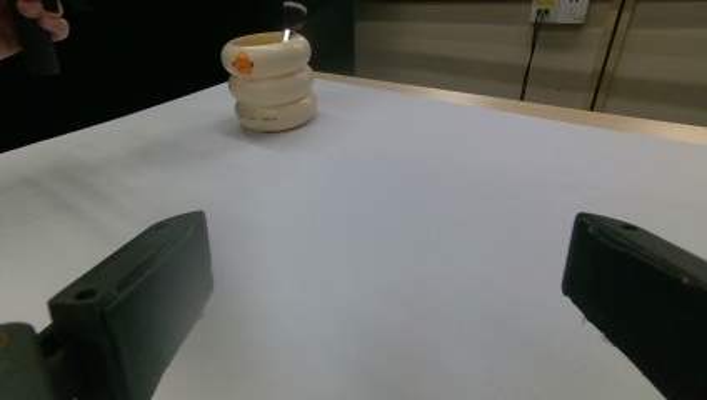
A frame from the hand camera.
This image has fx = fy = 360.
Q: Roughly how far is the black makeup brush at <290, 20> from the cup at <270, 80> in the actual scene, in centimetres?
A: 8.5 centimeters.
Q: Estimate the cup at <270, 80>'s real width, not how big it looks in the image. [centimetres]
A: 9.6 centimeters.
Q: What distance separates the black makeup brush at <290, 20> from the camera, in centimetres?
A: 42.4 centimeters.
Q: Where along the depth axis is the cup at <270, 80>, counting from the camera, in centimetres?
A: 39.9 centimeters.
